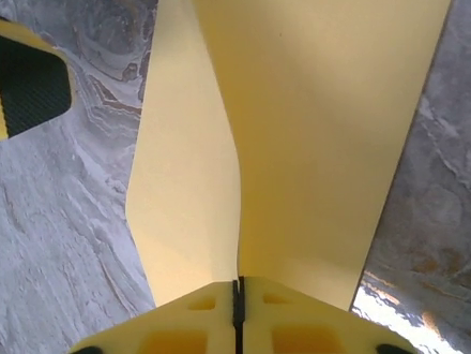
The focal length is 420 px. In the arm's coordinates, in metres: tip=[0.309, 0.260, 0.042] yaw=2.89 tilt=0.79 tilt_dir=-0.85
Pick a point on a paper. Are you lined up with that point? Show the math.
Paper: at (313, 56)
Spot straight below the gripper: (305, 267)
Gap right in the picture ≈ 0.004 m
Gap up in the picture ≈ 0.057 m
Picture right, in the arm's axes = (cos(yaw), sin(yaw)) = (cos(2.89), sin(2.89)) = (-0.969, 0.249)
Picture up, in the arm's axes = (-sin(yaw), cos(yaw)) = (-0.249, -0.969)
Move = gap right × picture right + gap up × picture up = 0.004 × (-0.969, 0.249) + 0.057 × (-0.249, -0.969) = (-0.018, -0.054) m
Target = tip + move = (0.309, 0.260) + (-0.018, -0.054) = (0.291, 0.206) m
Distance to move = √((-0.018)² + (-0.054)²) = 0.057 m
Lined up (within 0.02 m)? 0.057 ≥ 0.02, so no
